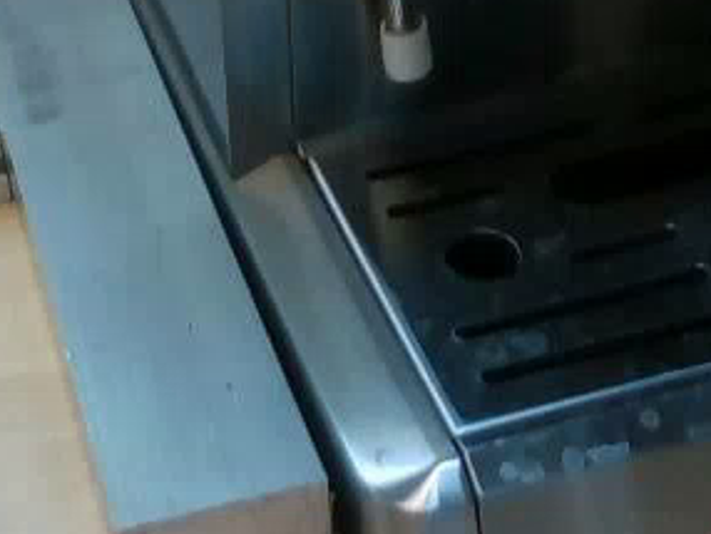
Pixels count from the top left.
**Question:** What's the depth to the surface at (490, 306)?
**Answer:** I'd say 379 mm.

**Question:** Next: the surface at (222, 167) or the surface at (431, 356), which is closer to the camera?
**Answer:** The surface at (431, 356) is closer to the camera.

**Question:** Quick one: depth of the surface at (222, 227)?
**Answer:** Its depth is about 424 mm.

**Question:** Could you estimate how far the surface at (284, 517) is from the camera?
**Answer:** I'd estimate 350 mm.

